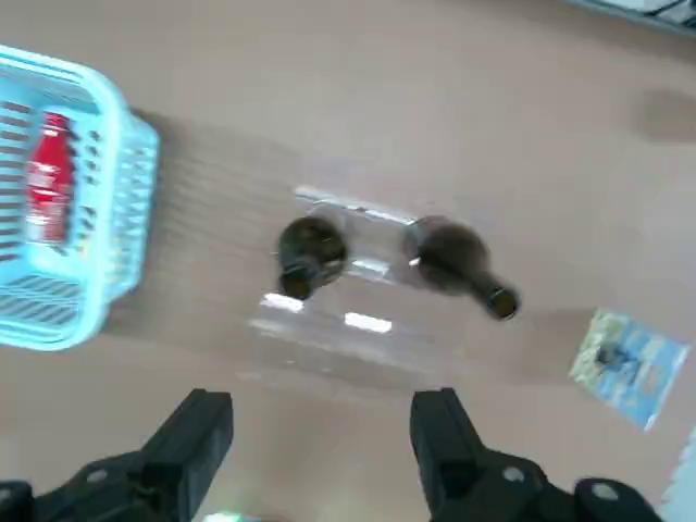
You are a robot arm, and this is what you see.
Tell me the distance between the camera and point [446, 83].
1. 328 millimeters
2. 177 millimeters
3. 609 millimeters
-> 3.
What is the distance between the camera and point [384, 144]?
1. 217 millimeters
2. 1056 millimeters
3. 623 millimeters
4. 368 millimeters
-> 3.
Work out how far point [370, 165] is from the camera's viewpoint.
1. 629 millimeters
2. 1358 millimeters
3. 924 millimeters
-> 1.
What distance is point [295, 132] from the camera at?
1. 403 millimeters
2. 263 millimeters
3. 948 millimeters
4. 618 millimeters
-> 4.
Where along the depth axis is point [511, 128], counting from the camera?
1. 1525 millimeters
2. 397 millimeters
3. 974 millimeters
4. 622 millimeters
-> 4.
